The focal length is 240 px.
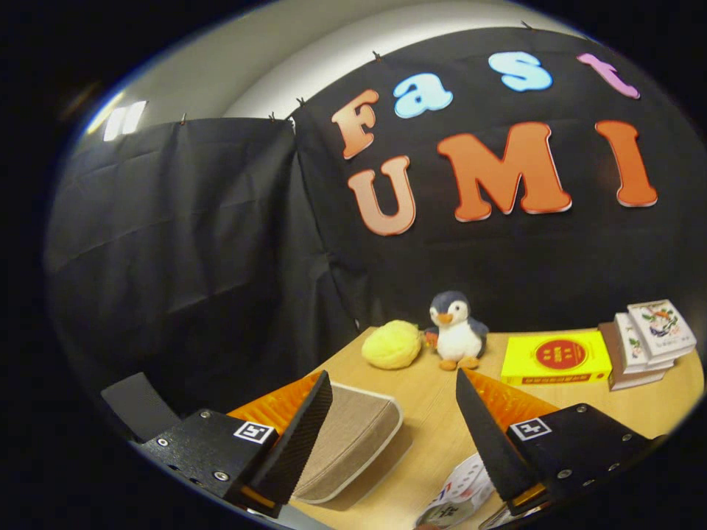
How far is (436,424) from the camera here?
13.64 inches

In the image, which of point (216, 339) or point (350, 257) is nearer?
point (216, 339)

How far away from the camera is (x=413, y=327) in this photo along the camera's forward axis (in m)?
0.631

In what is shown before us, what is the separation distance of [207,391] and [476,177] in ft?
4.385

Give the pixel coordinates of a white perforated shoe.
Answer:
[462,489]

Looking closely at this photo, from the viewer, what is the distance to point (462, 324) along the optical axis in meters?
0.521

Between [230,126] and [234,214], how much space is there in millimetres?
564

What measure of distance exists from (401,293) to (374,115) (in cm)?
86.2

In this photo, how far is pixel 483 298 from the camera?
2.393ft

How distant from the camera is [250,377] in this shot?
35.20 inches

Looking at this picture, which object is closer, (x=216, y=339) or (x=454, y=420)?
(x=454, y=420)

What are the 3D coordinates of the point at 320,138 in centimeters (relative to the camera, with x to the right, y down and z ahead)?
(-18.7, -70.7, 103.4)

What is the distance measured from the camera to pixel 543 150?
442 mm

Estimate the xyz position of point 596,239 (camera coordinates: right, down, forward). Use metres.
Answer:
(0.660, -0.095, 0.408)

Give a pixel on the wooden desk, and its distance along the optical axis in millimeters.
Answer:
(429, 419), 365 millimeters

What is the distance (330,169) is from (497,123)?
0.755 m

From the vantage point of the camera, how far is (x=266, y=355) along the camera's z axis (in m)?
0.980

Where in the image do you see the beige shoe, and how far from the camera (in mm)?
(347, 442), 227 mm

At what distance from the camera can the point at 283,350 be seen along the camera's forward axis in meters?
1.041

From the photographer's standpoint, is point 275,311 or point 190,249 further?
point 275,311
